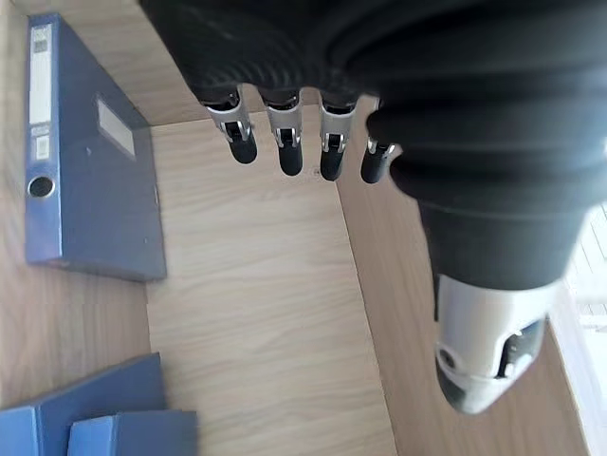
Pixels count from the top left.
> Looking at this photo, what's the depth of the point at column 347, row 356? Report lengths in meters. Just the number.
0.510
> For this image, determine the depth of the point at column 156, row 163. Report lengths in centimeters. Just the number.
55.6
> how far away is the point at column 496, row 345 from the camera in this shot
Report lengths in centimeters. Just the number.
7.0
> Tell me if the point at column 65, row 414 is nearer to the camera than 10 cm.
No.
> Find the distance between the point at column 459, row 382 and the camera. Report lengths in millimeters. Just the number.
81
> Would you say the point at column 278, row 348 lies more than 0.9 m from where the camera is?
No.
